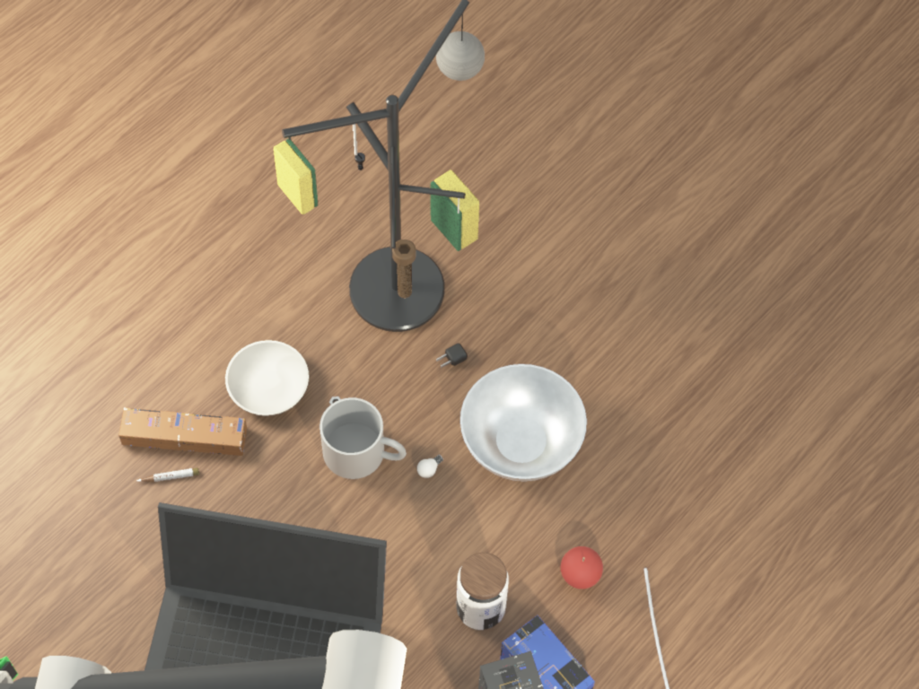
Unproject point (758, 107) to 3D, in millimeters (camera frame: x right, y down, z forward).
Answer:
(485, -385, 3118)

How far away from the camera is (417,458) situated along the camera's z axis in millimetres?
2824

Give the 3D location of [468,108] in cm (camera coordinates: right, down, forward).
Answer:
(1.5, -38.2, 310.8)

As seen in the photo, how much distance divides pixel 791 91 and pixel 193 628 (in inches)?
51.15

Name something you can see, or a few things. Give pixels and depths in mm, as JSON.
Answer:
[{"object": "sponge", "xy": [448, 212], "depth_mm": 2725}, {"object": "plug", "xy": [454, 355], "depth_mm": 2879}]

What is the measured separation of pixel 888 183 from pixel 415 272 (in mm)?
770

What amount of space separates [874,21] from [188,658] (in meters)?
1.539

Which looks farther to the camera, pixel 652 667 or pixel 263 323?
pixel 263 323

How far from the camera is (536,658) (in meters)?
2.612

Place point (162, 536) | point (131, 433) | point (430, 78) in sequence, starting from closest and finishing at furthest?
point (162, 536)
point (131, 433)
point (430, 78)

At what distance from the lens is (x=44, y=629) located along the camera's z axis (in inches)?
106.12

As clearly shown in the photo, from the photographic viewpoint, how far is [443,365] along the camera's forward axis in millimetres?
2882

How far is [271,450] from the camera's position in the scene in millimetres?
2826

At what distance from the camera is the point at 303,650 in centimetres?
267.5

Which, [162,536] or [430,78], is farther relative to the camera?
[430,78]

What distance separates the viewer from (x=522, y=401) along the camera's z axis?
2854 mm

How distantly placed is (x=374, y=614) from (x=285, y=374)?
0.412m

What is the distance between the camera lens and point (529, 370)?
2.823 meters
